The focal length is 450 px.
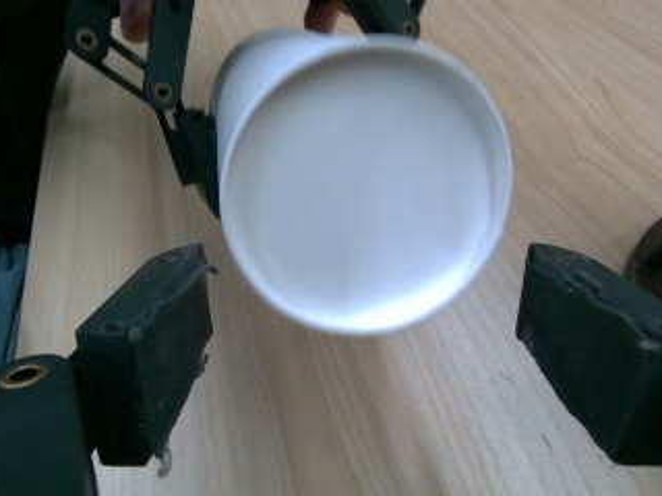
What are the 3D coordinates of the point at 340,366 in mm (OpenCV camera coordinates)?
(4, 50, 189)

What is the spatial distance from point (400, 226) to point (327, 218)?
1.9 centimetres

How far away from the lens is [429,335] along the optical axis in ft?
0.63

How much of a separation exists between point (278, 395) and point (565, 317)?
0.428ft

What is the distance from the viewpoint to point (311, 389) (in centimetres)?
18.5

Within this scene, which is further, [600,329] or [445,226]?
[445,226]

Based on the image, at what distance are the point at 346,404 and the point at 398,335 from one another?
3.6 cm

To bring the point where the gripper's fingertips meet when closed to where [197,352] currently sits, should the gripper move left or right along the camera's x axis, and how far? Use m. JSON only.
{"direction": "left", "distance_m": 0.034}

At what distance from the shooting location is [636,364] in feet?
0.22

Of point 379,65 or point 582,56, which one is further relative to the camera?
point 582,56

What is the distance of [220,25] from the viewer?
378mm

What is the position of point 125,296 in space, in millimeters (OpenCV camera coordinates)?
(-34, 8, 74)

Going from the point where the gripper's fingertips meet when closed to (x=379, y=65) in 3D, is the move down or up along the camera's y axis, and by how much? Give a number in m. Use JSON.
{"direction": "up", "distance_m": 0.046}

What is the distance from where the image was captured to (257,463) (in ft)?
0.56

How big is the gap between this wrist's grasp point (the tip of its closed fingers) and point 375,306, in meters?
0.01

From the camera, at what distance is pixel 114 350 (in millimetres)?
64

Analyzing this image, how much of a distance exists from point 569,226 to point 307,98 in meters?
0.17

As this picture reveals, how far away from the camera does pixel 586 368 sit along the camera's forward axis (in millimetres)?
77

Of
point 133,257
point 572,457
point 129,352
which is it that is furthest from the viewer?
point 133,257

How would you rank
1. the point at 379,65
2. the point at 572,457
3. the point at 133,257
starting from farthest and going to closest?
the point at 133,257
the point at 572,457
the point at 379,65

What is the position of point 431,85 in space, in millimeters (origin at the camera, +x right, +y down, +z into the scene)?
(23, -36, 101)

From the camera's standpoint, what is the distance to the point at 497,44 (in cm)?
30.8

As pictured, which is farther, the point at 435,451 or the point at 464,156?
the point at 435,451

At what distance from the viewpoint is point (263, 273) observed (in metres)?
0.11

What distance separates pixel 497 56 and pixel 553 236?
15.1 centimetres

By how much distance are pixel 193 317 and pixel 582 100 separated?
0.885 feet

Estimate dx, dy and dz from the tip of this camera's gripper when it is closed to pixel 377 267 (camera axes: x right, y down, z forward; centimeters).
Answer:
(0.4, -0.1, 0.1)
